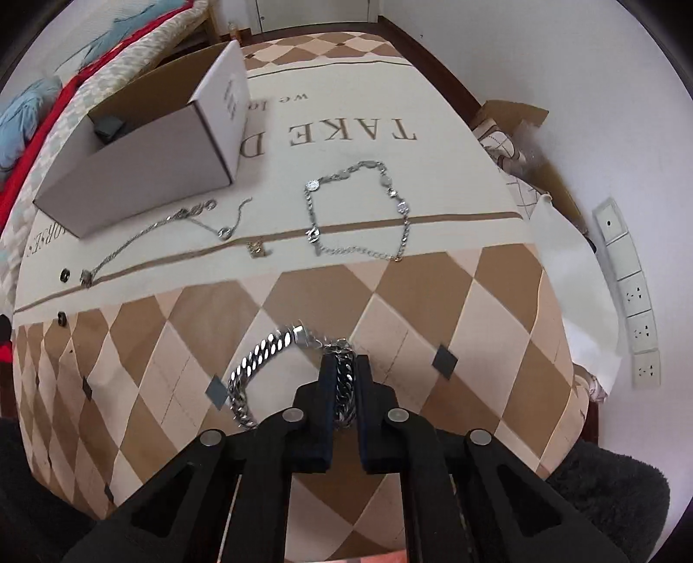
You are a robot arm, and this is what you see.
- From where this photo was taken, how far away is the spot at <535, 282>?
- Maybe 142mm.
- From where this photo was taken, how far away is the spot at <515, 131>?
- Maybe 473mm.
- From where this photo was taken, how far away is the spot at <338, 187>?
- Maybe 159mm.
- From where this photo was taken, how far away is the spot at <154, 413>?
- Maybe 118mm.
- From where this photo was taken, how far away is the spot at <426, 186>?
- Maybe 161mm.
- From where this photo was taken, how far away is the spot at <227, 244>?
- Maybe 148mm.
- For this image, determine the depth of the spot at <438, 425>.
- Looks like 119mm.
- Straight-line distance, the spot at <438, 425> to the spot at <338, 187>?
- Somewhere around 150mm.
